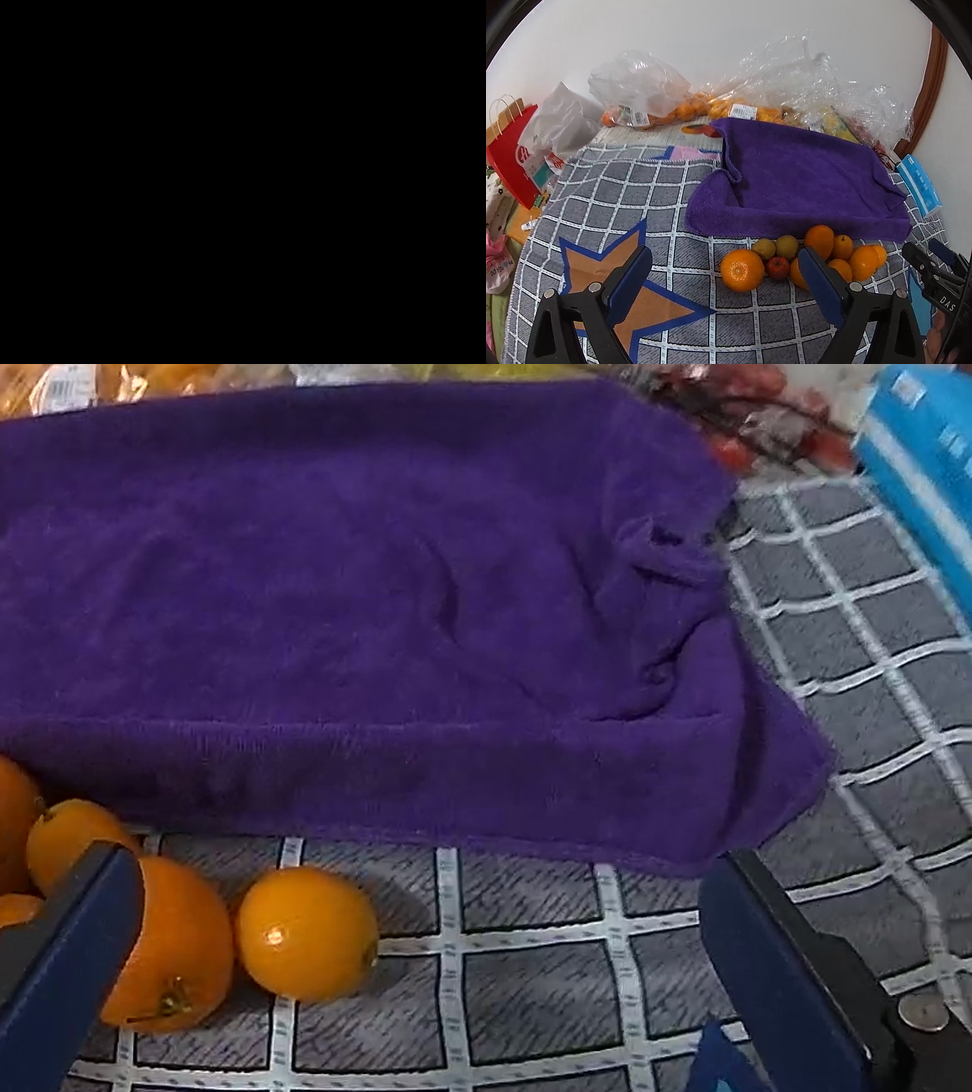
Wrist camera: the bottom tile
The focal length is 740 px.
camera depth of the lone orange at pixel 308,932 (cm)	15.8
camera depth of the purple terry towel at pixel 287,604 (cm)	26.9
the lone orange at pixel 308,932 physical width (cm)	3.4
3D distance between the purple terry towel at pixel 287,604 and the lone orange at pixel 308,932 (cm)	13.9
